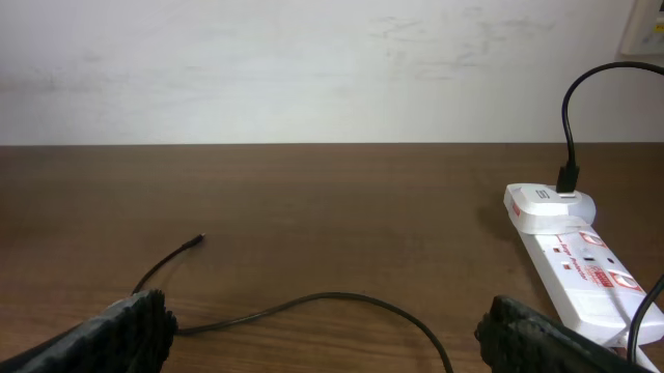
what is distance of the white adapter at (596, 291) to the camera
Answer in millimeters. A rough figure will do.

270 mm

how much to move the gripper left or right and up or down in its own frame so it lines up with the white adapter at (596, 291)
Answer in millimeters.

right: 215 mm, down: 119 mm

